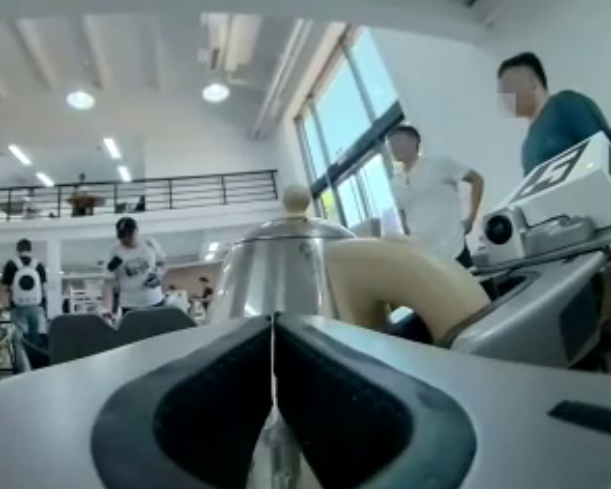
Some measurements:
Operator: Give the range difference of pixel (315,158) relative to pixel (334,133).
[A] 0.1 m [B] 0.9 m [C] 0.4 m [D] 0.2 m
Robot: [B]
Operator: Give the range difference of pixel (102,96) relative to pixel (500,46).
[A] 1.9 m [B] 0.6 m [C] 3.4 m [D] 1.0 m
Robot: [C]
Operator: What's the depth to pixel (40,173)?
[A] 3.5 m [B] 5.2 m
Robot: [B]
